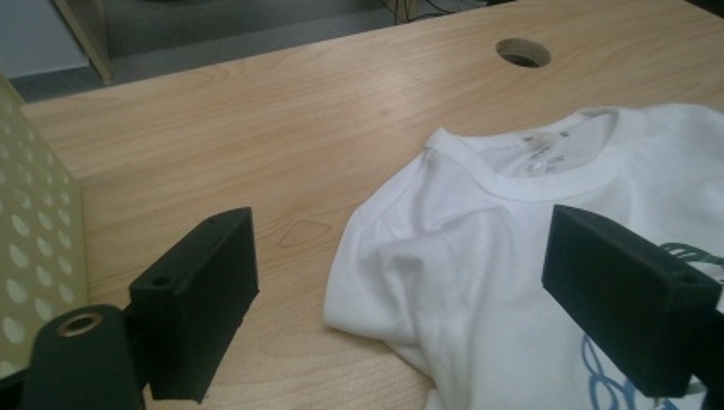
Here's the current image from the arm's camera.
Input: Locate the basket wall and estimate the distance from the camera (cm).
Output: column 35, row 248, 14.7 centimeters
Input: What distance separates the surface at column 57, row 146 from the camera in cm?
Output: 24.4 centimeters
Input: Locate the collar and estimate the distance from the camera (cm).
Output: column 537, row 163, 24.0 centimeters
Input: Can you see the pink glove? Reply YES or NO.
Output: NO
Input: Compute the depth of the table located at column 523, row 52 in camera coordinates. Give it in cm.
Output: 35.3 centimeters
